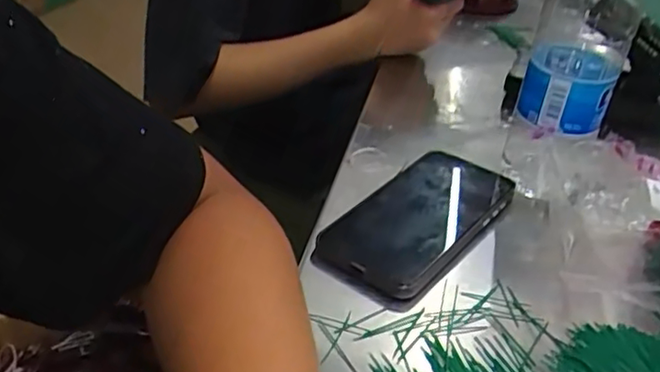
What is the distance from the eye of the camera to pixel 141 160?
1.103 ft

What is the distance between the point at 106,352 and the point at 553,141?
68.5 cm

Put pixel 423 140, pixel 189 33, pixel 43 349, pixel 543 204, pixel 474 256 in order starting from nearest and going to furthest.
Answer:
1. pixel 474 256
2. pixel 543 204
3. pixel 423 140
4. pixel 189 33
5. pixel 43 349

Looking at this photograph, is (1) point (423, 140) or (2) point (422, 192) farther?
(1) point (423, 140)

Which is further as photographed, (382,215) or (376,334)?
(382,215)

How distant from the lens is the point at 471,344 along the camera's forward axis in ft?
1.201

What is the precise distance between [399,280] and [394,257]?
21 mm

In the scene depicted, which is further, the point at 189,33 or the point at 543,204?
the point at 189,33

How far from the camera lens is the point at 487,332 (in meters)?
0.372

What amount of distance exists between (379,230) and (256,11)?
634 millimetres

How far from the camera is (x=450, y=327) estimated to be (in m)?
0.375

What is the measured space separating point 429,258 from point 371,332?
0.069 m

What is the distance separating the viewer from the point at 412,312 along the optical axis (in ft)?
1.267

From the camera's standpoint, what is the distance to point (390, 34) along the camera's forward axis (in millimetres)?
691

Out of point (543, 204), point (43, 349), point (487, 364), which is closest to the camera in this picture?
point (487, 364)

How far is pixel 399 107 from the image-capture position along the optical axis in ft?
2.516

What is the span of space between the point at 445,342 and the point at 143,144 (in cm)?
20.5

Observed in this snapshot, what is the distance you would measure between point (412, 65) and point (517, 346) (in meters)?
0.425

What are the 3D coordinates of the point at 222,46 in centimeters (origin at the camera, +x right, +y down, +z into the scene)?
(-12.1, -15.8, 70.6)

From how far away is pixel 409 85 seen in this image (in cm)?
73.6

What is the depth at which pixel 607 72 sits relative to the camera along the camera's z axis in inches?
16.72

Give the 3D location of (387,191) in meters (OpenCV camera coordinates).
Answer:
(0.043, 0.004, 0.462)

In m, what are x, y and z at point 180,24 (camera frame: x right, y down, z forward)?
(-0.178, -0.192, 0.745)
